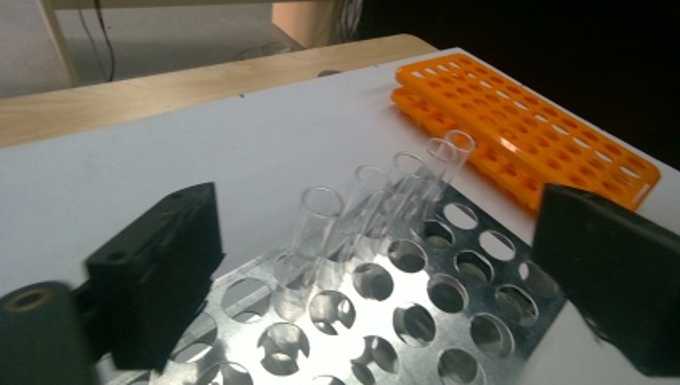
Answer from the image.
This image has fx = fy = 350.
The spot at (262, 32) closer than the spot at (103, 215)?
[1] No [2] Yes
[1] No
Which is the more distant of the spot at (315, 329) and the spot at (45, 85)?
[1] the spot at (45, 85) [2] the spot at (315, 329)
[1] the spot at (45, 85)
What's the camera's distance to the spot at (45, 204)?
[1] 9.0 inches [2] 30.5 inches [3] 16.6 inches
[1] 9.0 inches
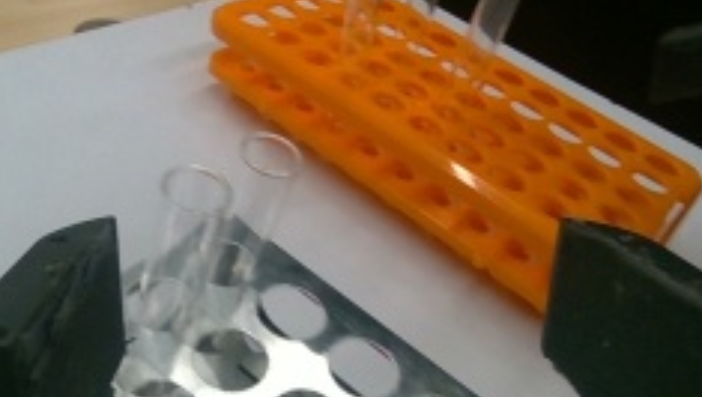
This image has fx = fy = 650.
The spot at (342, 311) closer than the spot at (123, 99)?
[1] Yes [2] No
[1] Yes
Which is the more distant of the spot at (664, 49) and the spot at (497, 153)?
[1] the spot at (497, 153) [2] the spot at (664, 49)
[1] the spot at (497, 153)
What's the camera's distance to the spot at (353, 198)?
[1] 6.4 inches [2] 13.2 inches [3] 27.4 inches [4] 56.6 inches
[2] 13.2 inches
